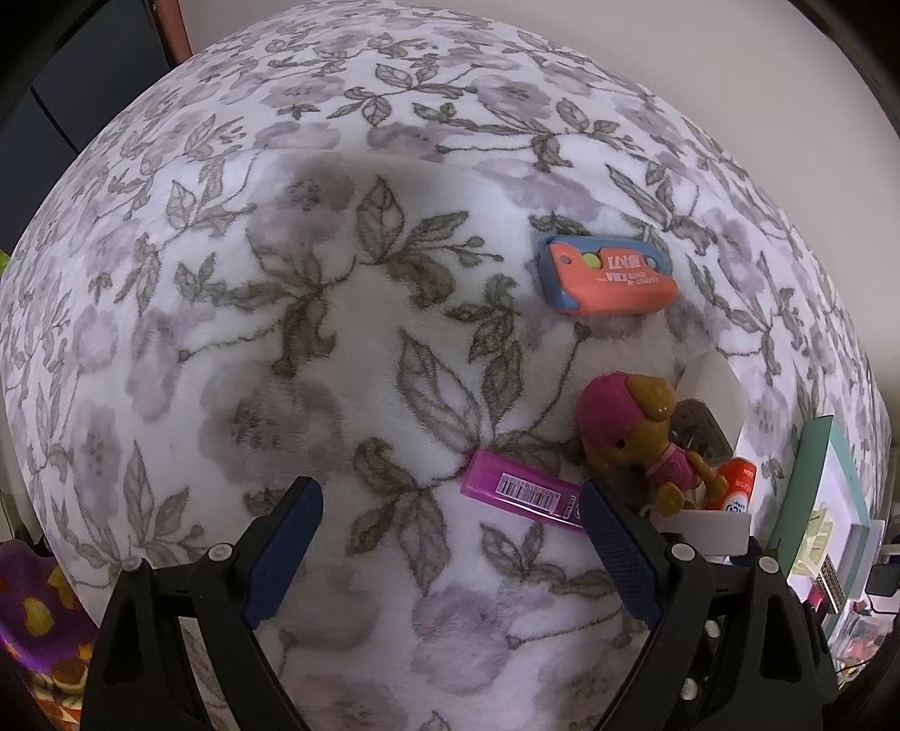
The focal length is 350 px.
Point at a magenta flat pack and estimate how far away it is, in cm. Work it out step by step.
Location: (521, 493)
Edges: (517, 514), (533, 468)
Apparent span = sqrt((533 - 517)^2 + (514 - 468)^2) = 49 px
Physical span ≈ 1.9 cm
Distance from the camera = focal length * physical span / apparent span = 350 * 1.9 / 49 = 13.6 cm
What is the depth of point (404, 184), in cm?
15.8
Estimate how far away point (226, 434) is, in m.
0.13
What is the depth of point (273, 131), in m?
0.17
